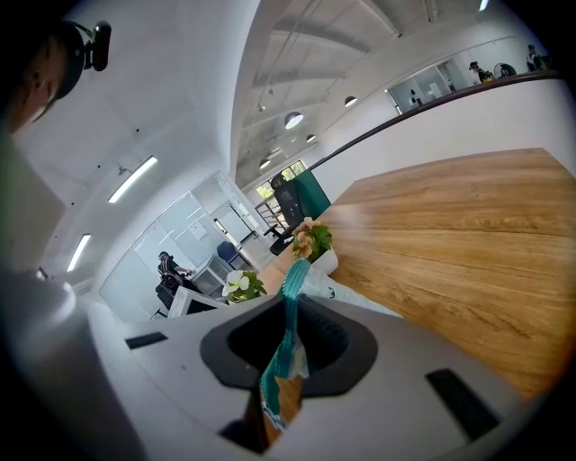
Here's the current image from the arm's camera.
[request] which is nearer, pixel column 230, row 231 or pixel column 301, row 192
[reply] pixel column 301, row 192
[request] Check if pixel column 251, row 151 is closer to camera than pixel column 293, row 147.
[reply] yes
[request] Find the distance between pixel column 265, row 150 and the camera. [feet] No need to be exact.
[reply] about 17 ft
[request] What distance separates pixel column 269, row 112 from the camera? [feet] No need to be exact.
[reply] about 11 ft
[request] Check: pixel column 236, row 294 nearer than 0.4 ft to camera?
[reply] no
